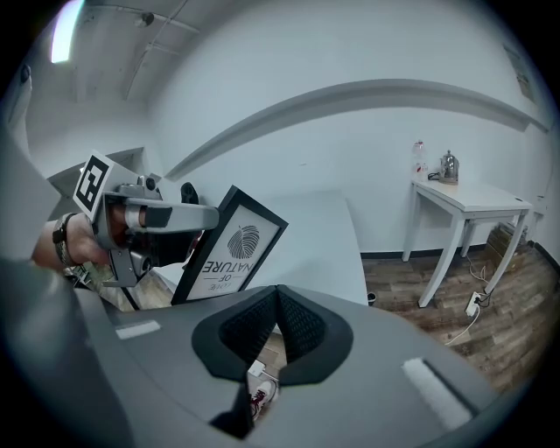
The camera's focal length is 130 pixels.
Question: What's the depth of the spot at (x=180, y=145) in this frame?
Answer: approx. 126.8 centimetres

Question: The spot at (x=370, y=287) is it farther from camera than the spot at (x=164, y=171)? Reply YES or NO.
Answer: NO

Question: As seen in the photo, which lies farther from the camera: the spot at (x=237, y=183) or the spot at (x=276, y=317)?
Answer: the spot at (x=237, y=183)

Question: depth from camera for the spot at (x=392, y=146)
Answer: approx. 70.0 centimetres

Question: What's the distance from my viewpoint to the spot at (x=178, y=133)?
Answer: approx. 119.9 centimetres

